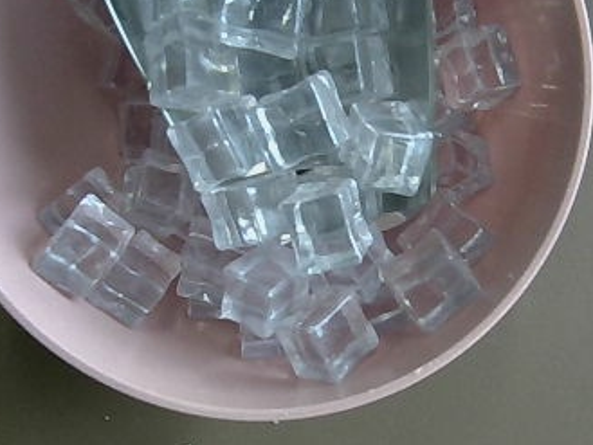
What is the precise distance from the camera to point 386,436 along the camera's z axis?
0.34 metres

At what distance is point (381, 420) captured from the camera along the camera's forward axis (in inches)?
13.42

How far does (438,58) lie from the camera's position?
0.974 feet

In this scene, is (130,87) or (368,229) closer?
(368,229)

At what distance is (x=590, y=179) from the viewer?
0.34m

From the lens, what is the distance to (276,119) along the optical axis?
25.7 cm

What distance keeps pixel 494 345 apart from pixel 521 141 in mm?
96

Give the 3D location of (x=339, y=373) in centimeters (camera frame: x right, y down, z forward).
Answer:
(1.4, 4.8, 26.2)

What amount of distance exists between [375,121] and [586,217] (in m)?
0.14

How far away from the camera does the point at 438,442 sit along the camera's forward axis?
0.34 m

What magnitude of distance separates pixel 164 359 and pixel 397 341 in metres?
0.08

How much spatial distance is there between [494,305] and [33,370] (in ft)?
0.64

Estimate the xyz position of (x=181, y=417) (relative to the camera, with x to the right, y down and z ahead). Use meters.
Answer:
(-0.047, 0.080, 0.342)

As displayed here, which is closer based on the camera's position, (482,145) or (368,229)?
(368,229)

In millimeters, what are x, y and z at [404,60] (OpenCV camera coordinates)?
(33, -50, 260)

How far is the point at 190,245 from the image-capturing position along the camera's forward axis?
28.8 centimetres

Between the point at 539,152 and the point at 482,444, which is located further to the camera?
the point at 482,444

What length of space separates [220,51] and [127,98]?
7.8 cm

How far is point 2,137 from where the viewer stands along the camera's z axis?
0.28 meters

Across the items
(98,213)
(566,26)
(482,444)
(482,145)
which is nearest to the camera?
(566,26)

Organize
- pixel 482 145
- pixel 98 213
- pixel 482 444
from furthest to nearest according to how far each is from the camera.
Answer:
1. pixel 482 444
2. pixel 482 145
3. pixel 98 213

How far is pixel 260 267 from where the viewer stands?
0.27 meters

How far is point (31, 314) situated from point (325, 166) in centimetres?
9.8
